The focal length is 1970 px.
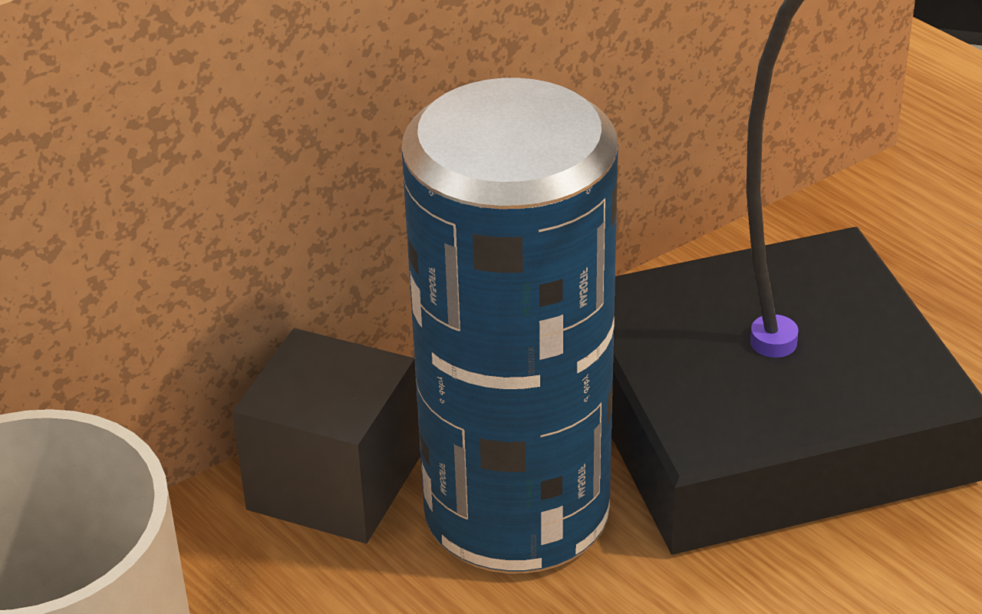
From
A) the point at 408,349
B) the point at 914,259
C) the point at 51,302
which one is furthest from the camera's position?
the point at 914,259

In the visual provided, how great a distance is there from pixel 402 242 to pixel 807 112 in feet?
0.535

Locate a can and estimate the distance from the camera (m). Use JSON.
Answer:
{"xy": [512, 318], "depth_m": 0.485}

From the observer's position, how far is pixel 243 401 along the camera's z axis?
1.801 feet

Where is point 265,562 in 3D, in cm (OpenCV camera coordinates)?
(-6.4, 7.2, 55.4)

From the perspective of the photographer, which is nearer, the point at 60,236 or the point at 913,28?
the point at 60,236

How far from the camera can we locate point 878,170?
0.693 meters

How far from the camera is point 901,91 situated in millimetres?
690

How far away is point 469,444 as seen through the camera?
516 mm

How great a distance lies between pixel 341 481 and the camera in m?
0.546

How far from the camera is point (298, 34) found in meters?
0.519

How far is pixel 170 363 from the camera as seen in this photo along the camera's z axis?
55.3 cm

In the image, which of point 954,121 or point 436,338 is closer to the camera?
point 436,338

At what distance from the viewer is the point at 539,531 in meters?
0.534

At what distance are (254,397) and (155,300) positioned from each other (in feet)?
0.129

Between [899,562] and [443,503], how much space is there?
0.128m

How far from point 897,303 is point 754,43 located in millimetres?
100

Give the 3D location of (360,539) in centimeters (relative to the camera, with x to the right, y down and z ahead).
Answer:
(-3.7, 6.6, 55.9)
